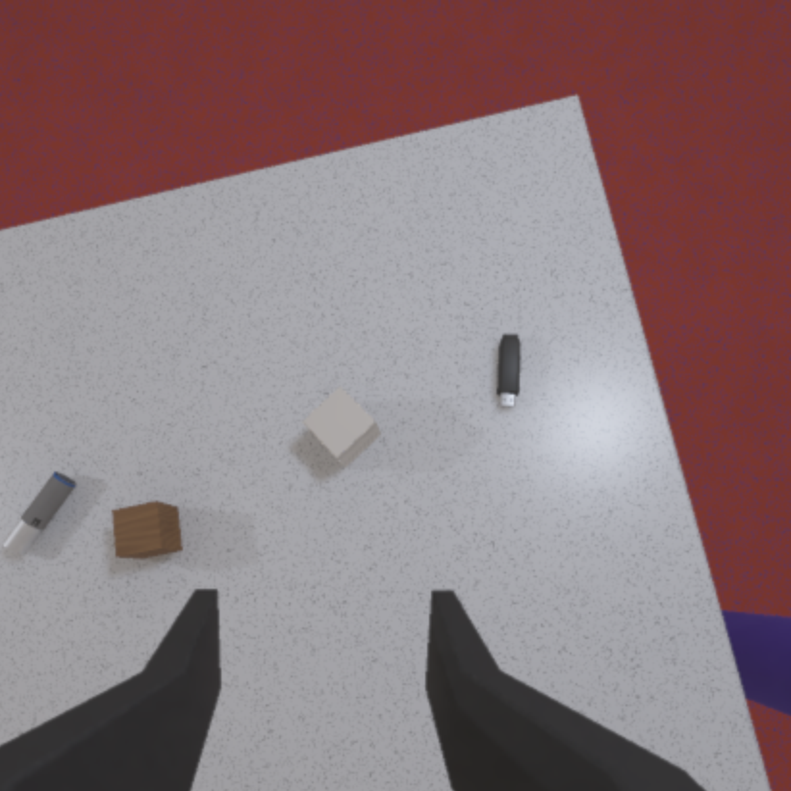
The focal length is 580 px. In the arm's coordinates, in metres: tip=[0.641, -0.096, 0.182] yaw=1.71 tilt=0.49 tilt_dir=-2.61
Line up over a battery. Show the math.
Battery: pixel (39, 512)
Spot straight below the gripper: (399, 603)
Offset right in the image ≈ -0.207 m
Offset up in the image ≈ 0.049 m
Image right, in the arm's axes = (cos(yaw), sin(yaw)) = (cos(1.71), sin(1.71)) = (-0.139, 0.990)
Image up, in the arm's axes = (-sin(yaw), cos(yaw)) = (-0.990, -0.139)
Move = offset right × image right + offset up × image up = -0.207 × (-0.139, 0.990) + 0.049 × (-0.990, -0.139) = (-0.020, -0.212) m
Target = tip + move = (0.641, -0.096) + (-0.020, -0.212) = (0.621, -0.308) m
Distance to move = √((-0.020)² + (-0.212)²) = 0.213 m
Lined up already (within 0.02 m)? 0.213 ≥ 0.02, so no
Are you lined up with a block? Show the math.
Block: pixel (343, 426)
Spot straight below the gripper: (399, 603)
Offset right in the image ≈ -0.027 m
Offset up in the image ≈ 0.092 m
Image right, in the arm's axes = (cos(yaw), sin(yaw)) = (cos(1.71), sin(1.71)) = (-0.139, 0.990)
Image up, in the arm's axes = (-sin(yaw), cos(yaw)) = (-0.990, -0.139)
Move = offset right × image right + offset up × image up = -0.027 × (-0.139, 0.990) + 0.092 × (-0.990, -0.139) = (-0.087, -0.040) m
Target = tip + move = (0.641, -0.096) + (-0.087, -0.040) = (0.554, -0.136) m
Distance to move = √((-0.087)² + (-0.040)²) = 0.096 m
Lined up (within 0.02 m)? 0.096 ≥ 0.02, so no
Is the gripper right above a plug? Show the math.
Plug: pixel (509, 370)
Spot straight below the gripper: (399, 603)
Offset right in the image ≈ 0.062 m
Offset up in the image ≈ 0.126 m
Image right, in the arm's axes = (cos(yaw), sin(yaw)) = (cos(1.71), sin(1.71)) = (-0.139, 0.990)
Image up, in the arm's axes = (-sin(yaw), cos(yaw)) = (-0.990, -0.139)
Move = offset right × image right + offset up × image up = 0.062 × (-0.139, 0.990) + 0.126 × (-0.990, -0.139) = (-0.133, 0.044) m
Target = tip + move = (0.641, -0.096) + (-0.133, 0.044) = (0.508, -0.052) m
Distance to move = √((-0.133)² + 0.044²) = 0.140 m
Lined up (within 0.02 m)? 0.140 ≥ 0.02, so no
